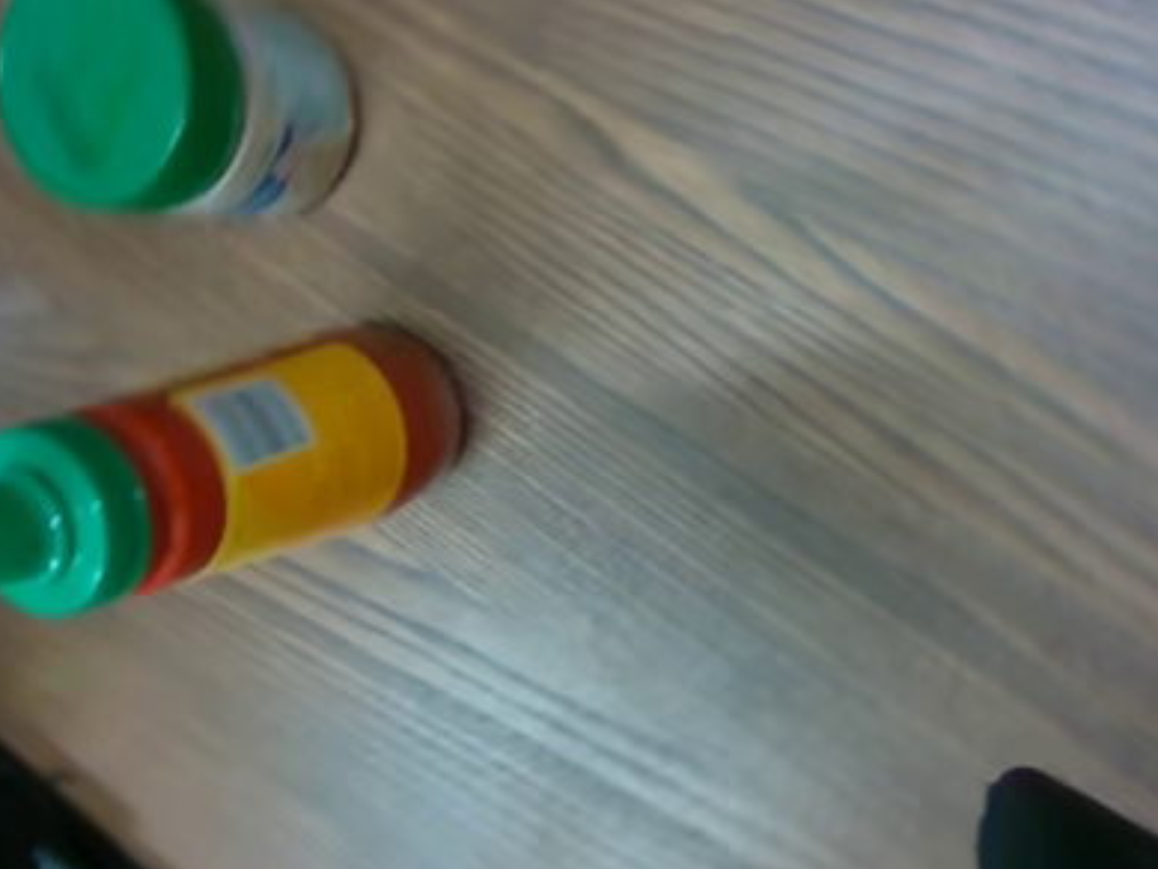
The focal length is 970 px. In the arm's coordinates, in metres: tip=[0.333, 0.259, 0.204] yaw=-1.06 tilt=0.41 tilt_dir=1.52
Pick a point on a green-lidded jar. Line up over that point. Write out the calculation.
Green-lidded jar: pixel (171, 90)
Where the gripper would land: (778, 439)
Offset right in the picture ≈ -0.146 m
Offset up in the picture ≈ 0.093 m
Picture right, in the arm's axes = (cos(yaw), sin(yaw)) = (cos(-1.06), sin(-1.06)) = (0.489, -0.872)
Picture up, in the arm's axes = (-sin(yaw), cos(yaw)) = (0.872, 0.489)
Move = offset right * picture right + offset up * picture up = -0.146 * (0.489, -0.872) + 0.093 * (0.872, 0.489) = (0.010, 0.173) m
Target = tip + move = (0.333, 0.259) + (0.010, 0.173) = (0.343, 0.432) m
Distance to move = sqrt(0.010^2 + 0.173^2) = 0.173 m
Lined up already (within 0.02 m)? 0.173 >= 0.02, so no
